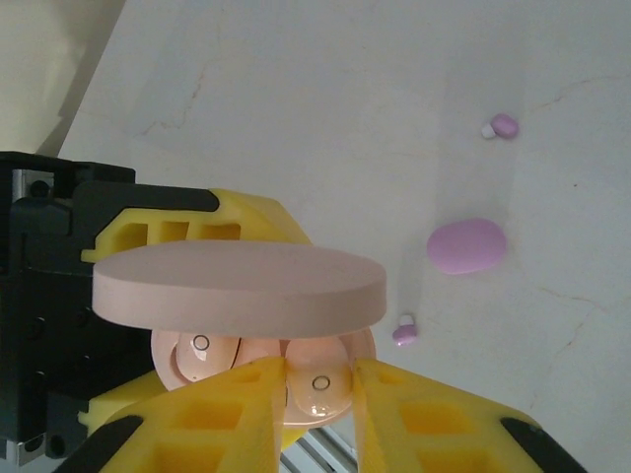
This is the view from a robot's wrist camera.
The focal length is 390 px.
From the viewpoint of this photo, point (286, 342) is 3.7 inches away.
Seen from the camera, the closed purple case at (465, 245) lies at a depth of 11.9 inches.
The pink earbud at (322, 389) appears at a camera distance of 3.4 inches.
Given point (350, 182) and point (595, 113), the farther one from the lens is point (350, 182).
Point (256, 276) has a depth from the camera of 2.7 inches.
